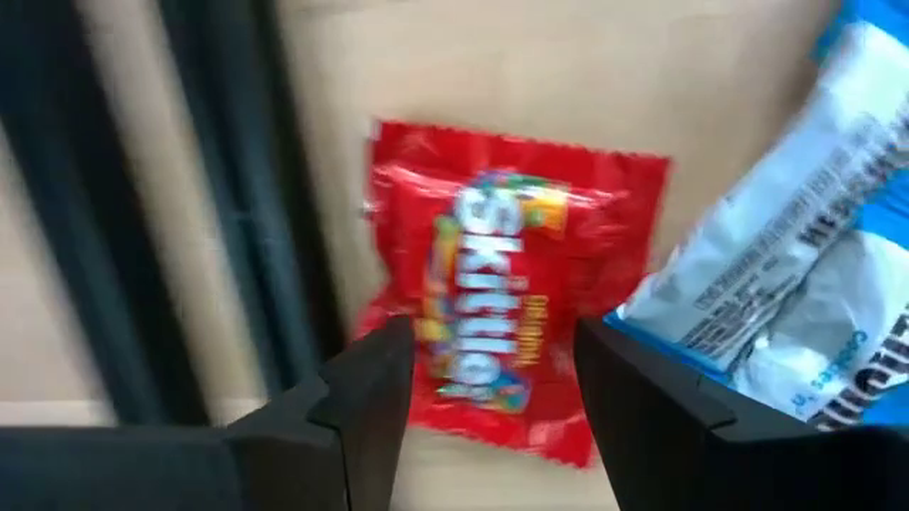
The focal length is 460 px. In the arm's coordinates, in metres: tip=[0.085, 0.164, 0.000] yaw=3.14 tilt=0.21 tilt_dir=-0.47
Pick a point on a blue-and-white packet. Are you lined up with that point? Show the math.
Blue-and-white packet: at (791, 283)
Where the gripper would land: (500, 336)
Gap right in the picture: about 0.062 m
Gap up in the picture: about 0.016 m
Picture right, in the arm's axes = (cos(yaw), sin(yaw)) = (cos(3.14), sin(3.14)) = (-1.000, 0.002)
Picture up, in the arm's axes = (-sin(yaw), cos(yaw)) = (-0.002, -1.000)
Move = gap right * picture right + gap up * picture up = 0.062 * (-1.000, 0.002) + 0.016 * (-0.002, -1.000) = (-0.062, -0.016) m
Target = tip + move = (0.085, 0.164) + (-0.062, -0.016) = (0.023, 0.148) m
Distance to move = sqrt((-0.062)^2 + (-0.016)^2) = 0.064 m
Lined up (within 0.02 m)? 0.064 >= 0.02, so no
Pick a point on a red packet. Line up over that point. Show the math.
Red packet: at (506, 334)
Where the gripper would land: (500, 336)
Gap right in the picture: about 0.002 m
Gap up in the picture: about 0.000 m
Picture right, in the arm's axes = (cos(yaw), sin(yaw)) = (cos(3.14), sin(3.14)) = (-1.000, 0.002)
Picture up, in the arm's axes = (-sin(yaw), cos(yaw)) = (-0.002, -1.000)
Move = gap right * picture right + gap up * picture up = 0.002 * (-1.000, 0.002) + 0.000 * (-0.002, -1.000) = (-0.002, 0.000) m
Target = tip + move = (0.085, 0.164) + (-0.002, 0.000) = (0.083, 0.164) m
Distance to move = sqrt((-0.002)^2 + 0.000^2) = 0.002 m
Lined up to begin with (within 0.02 m)? 0.002 < 0.02, so yes
